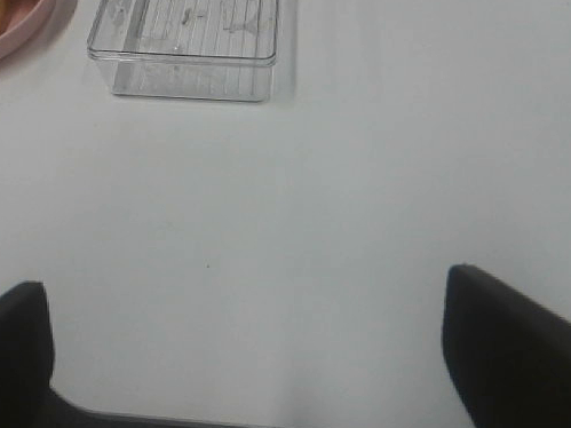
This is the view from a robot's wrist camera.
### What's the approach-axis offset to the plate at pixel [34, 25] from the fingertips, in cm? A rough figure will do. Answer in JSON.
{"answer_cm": 36}

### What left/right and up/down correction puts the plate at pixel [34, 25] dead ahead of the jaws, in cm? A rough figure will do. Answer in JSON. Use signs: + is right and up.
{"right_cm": -15, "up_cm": 1}

